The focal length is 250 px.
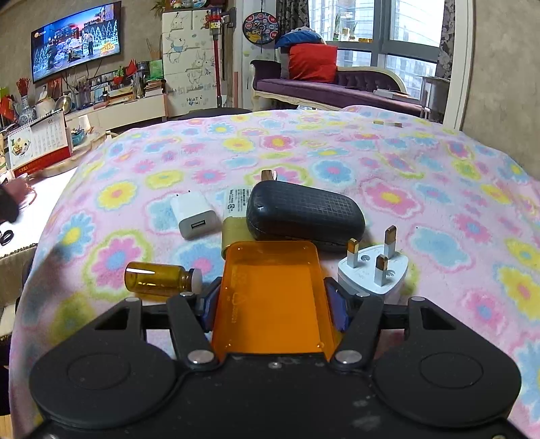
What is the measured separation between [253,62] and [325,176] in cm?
225.6

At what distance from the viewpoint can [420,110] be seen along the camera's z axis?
3.356 feet

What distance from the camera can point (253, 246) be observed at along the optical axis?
0.505 ft

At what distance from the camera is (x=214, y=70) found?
7.581 feet

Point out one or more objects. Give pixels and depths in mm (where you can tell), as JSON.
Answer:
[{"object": "white three-pin plug", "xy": [374, 274], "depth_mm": 109}, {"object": "black textured case", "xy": [304, 211], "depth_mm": 163}, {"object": "clear orange box", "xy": [270, 290]}, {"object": "white USB charger", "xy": [195, 214], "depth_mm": 192}, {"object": "amber bottle", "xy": [159, 279], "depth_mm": 144}]

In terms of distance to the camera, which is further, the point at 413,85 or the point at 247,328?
the point at 413,85

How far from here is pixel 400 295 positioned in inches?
5.43

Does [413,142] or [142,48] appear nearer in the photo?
[413,142]

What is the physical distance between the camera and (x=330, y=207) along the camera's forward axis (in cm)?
17.3

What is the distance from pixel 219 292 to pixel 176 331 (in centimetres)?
5.3

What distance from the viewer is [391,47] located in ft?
4.720

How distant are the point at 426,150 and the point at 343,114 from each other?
394 mm

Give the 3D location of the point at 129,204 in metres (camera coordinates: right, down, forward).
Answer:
(-0.155, -0.019, 0.234)

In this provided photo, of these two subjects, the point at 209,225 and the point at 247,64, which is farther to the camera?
the point at 247,64

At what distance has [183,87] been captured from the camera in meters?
2.289

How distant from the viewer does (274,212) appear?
159mm

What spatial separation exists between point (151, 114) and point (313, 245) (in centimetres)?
266.2

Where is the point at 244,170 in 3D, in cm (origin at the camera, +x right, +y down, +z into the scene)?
(-3.9, -6.3, 29.9)
